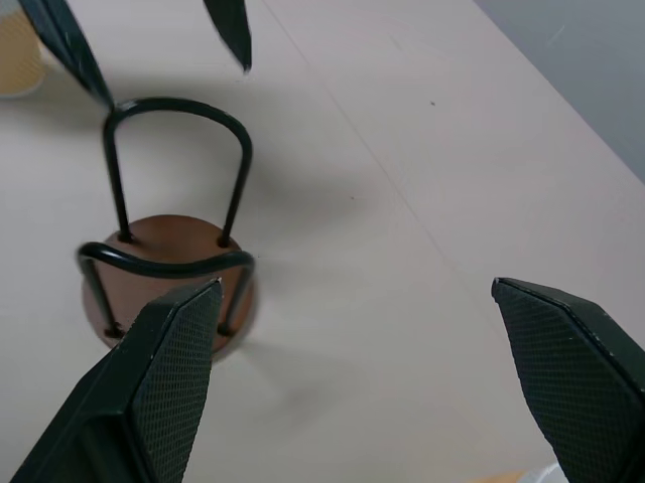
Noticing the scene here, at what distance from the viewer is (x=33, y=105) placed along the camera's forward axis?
0.288 metres

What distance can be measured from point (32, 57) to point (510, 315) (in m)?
0.333

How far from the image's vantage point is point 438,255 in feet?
1.130

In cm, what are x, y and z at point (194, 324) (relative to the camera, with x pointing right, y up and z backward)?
(-2.6, -1.7, -8.3)

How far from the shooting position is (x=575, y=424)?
0.071 metres

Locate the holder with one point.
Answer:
[171, 286]

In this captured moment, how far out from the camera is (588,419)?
6.8 cm

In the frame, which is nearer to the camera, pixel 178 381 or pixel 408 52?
pixel 178 381

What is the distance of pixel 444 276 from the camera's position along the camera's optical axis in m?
0.334

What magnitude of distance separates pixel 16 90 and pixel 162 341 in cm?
30.9

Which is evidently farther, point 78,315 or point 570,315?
point 78,315

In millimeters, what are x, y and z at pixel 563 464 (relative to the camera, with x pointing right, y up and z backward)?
(47, -42, -75)

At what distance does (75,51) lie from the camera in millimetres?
157

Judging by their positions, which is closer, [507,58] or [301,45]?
[301,45]

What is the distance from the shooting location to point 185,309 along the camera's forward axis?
79mm

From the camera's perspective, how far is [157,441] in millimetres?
64
